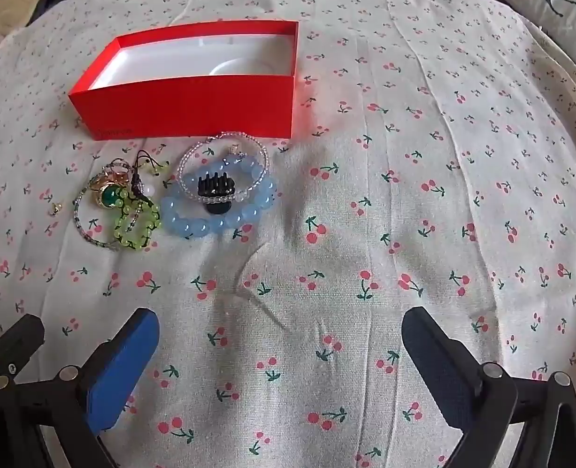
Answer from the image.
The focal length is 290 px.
How far is the cherry-print cloth located at (433,191) from where the picture was taken?
[a] 18 cm
[b] 10 cm
[c] 35 cm
[d] 66 cm
a
Say how far the green stone located at (109,196) is from the cherry-print cloth located at (433,191).
[a] 23 cm
[b] 62 cm
[c] 101 cm
[d] 38 cm
a
How far from the camera would you say the small gold earring located at (55,207) is?
[a] 8 cm
[b] 12 cm
[c] 6 cm
[d] 18 cm
d
Estimate depth: the green stone located at (109,196).
[a] 37 cm
[b] 18 cm
[c] 160 cm
[d] 77 cm
b
Compute the depth of point (248,168) in camera coordinates.
[a] 19 cm
[b] 12 cm
[c] 8 cm
a
how far away is point (211,129) from the camera in this shot
[a] 28 cm
[b] 20 cm
b
Camera distance of point (472,103)?
[a] 12 cm
[b] 23 cm
b
